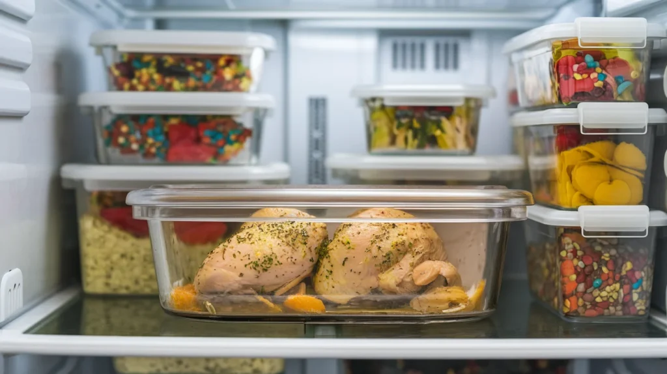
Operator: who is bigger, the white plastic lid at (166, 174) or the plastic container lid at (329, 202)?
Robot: plastic container lid
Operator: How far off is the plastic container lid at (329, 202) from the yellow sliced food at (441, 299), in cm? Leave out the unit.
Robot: 11
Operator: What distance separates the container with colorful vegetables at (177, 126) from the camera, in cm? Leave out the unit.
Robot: 87
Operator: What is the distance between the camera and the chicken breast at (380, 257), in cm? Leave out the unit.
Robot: 75
